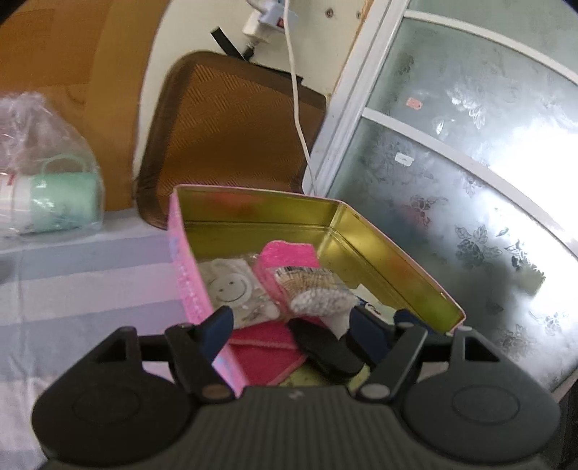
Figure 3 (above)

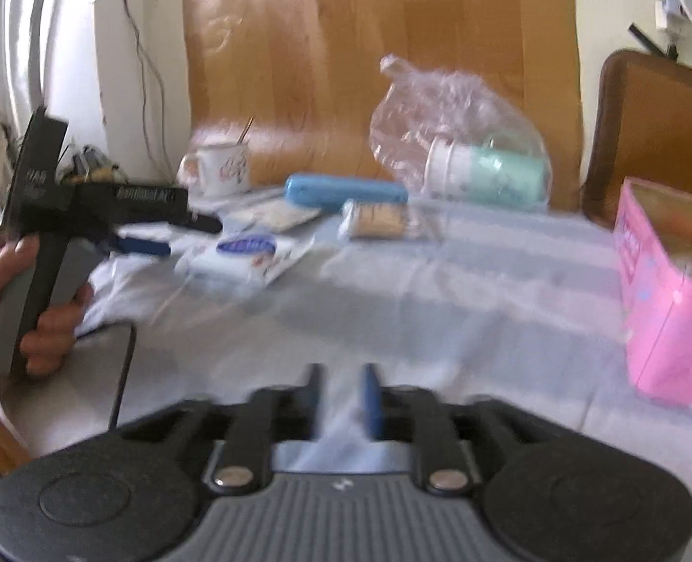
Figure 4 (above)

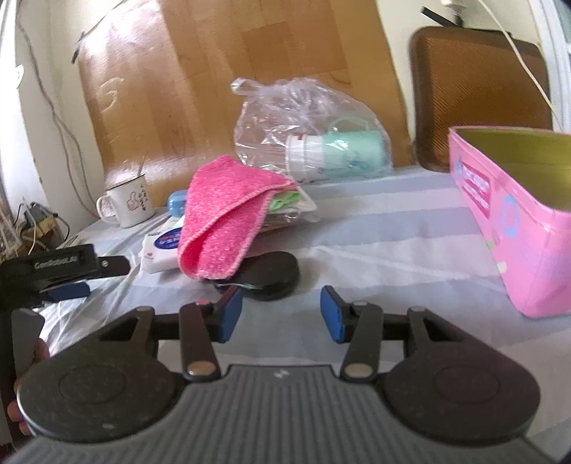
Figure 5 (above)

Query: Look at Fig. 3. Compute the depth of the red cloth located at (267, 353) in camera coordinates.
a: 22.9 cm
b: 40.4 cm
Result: a
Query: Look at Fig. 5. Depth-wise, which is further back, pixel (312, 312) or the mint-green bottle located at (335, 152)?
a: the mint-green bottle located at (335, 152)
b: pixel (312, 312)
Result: a
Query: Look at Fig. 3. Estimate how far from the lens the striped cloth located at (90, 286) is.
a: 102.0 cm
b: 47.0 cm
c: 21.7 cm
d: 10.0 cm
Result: c
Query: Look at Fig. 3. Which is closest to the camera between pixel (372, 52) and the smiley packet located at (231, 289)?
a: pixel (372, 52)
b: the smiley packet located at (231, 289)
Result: b
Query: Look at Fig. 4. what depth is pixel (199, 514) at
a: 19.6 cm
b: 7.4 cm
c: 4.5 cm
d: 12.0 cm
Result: c
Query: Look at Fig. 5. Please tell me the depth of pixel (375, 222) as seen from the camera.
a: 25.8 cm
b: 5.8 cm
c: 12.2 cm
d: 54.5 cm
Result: a
